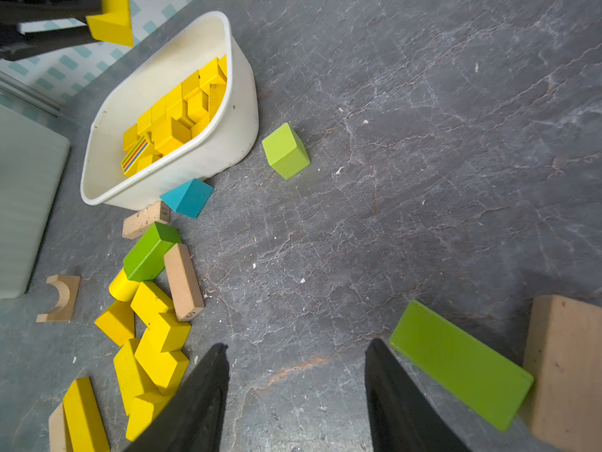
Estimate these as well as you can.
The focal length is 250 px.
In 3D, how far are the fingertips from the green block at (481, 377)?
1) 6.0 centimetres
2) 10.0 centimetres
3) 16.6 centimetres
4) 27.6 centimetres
2)
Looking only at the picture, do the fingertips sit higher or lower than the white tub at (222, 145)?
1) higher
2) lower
2)
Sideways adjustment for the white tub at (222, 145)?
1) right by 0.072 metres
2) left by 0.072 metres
2)
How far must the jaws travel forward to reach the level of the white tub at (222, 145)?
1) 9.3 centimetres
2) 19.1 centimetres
2)
